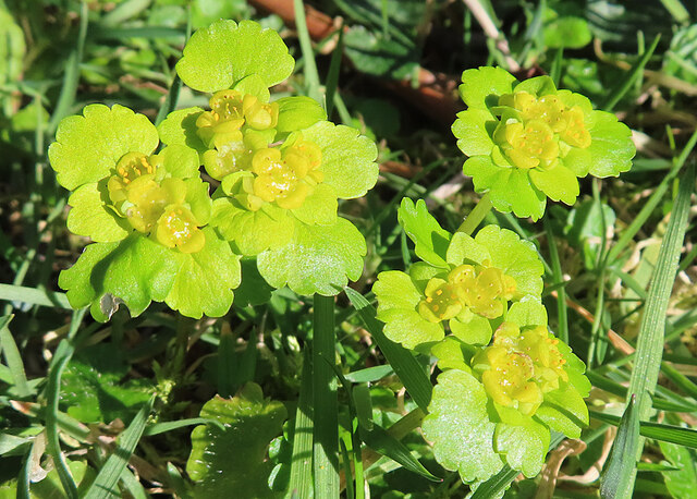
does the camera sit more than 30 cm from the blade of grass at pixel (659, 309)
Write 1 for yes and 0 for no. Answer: 0
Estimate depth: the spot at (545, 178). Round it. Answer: 12 cm.
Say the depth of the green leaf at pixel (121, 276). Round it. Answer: 11 cm.
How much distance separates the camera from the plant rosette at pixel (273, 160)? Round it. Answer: 11 cm.
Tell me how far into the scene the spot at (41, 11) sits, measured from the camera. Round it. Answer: 19 cm.
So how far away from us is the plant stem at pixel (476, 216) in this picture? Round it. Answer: 13 cm.
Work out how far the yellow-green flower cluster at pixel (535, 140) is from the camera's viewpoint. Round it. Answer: 12 cm.
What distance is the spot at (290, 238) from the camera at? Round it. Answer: 11 cm.
